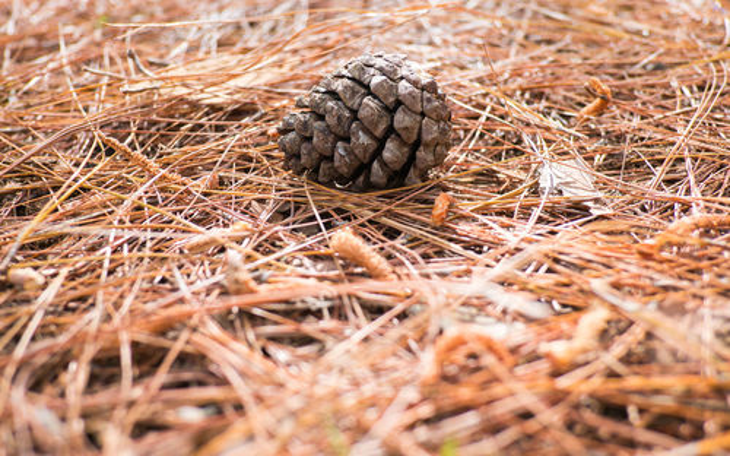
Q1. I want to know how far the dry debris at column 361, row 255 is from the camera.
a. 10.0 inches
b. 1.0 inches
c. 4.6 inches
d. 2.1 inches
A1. a. 10.0 inches

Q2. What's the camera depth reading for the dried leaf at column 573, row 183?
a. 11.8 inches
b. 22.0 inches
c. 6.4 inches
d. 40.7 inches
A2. a. 11.8 inches

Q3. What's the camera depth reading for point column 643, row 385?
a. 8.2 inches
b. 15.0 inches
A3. a. 8.2 inches

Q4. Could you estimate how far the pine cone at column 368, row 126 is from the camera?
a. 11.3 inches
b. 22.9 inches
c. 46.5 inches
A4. a. 11.3 inches

